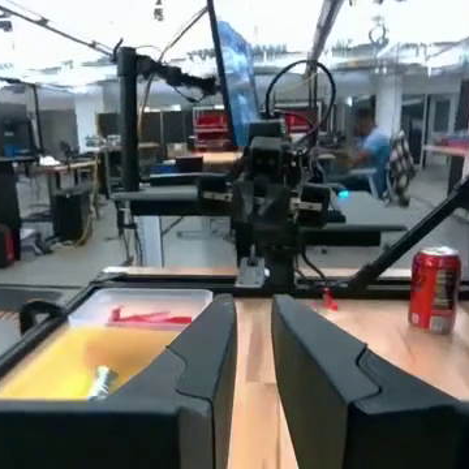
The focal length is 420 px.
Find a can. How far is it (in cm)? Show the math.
Position in the image: (437, 262)
Edge pixels: (429, 331), (439, 246)
Apparent span = √((439 - 429)² + (331 - 246)²) = 86 px
Physical span ≈ 12.5 cm
Distance from the camera = focal length × physical span / apparent span = 420 × 12.5 / 86 = 61.0 cm
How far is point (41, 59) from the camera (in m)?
4.878
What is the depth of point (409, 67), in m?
4.512
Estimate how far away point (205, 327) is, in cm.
8.5
